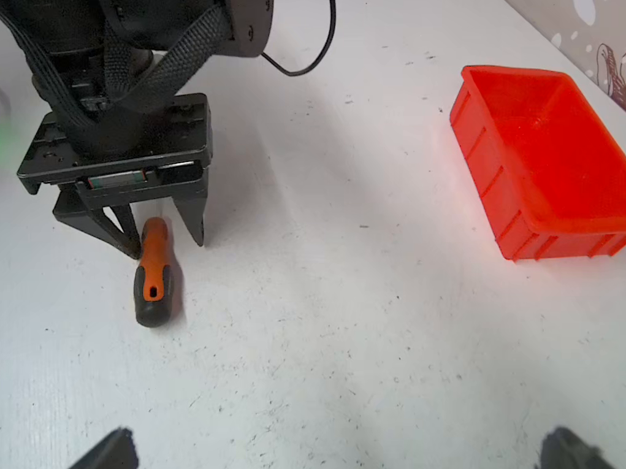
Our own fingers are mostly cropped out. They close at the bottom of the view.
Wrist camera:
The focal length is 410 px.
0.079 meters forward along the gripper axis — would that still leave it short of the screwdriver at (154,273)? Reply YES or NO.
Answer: YES
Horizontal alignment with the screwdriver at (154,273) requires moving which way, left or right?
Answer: For the screwdriver at (154,273), it's left.
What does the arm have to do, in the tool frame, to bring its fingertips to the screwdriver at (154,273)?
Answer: Shift 0.127 meters to the left, 0.077 meters down and 0.177 meters forward.
